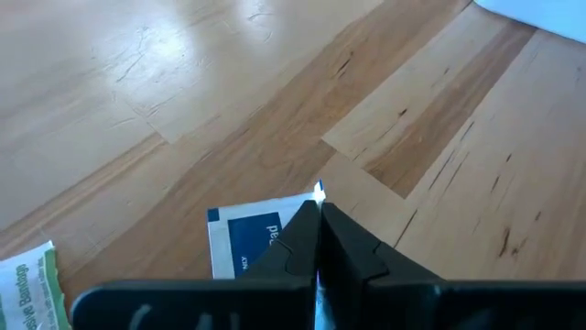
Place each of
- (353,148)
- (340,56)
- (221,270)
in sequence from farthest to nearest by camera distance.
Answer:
(340,56) → (353,148) → (221,270)

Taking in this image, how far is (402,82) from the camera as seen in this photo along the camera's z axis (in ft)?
0.413

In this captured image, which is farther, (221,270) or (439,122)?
(439,122)

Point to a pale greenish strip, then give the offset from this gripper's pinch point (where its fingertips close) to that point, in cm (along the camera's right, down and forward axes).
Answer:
(22,286), offset (-8.9, 1.5, -2.4)

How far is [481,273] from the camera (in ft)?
0.294

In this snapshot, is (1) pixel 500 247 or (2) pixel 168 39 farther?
(2) pixel 168 39

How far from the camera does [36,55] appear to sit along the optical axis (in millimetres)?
130

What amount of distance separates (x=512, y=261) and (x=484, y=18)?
0.121 meters

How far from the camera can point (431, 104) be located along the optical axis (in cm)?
12.0

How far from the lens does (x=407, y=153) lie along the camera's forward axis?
4.30 inches

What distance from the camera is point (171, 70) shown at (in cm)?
12.7

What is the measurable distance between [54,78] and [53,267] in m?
0.082

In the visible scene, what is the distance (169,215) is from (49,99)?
0.076 meters

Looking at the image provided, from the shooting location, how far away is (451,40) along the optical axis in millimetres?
139

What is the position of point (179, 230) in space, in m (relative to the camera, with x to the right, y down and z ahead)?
(-0.037, 0.020, 0.095)

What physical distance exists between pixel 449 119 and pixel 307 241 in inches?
3.20

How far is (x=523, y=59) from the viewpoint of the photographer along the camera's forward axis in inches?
5.28

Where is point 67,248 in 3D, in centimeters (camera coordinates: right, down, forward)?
(-7.1, 2.5, 9.1)
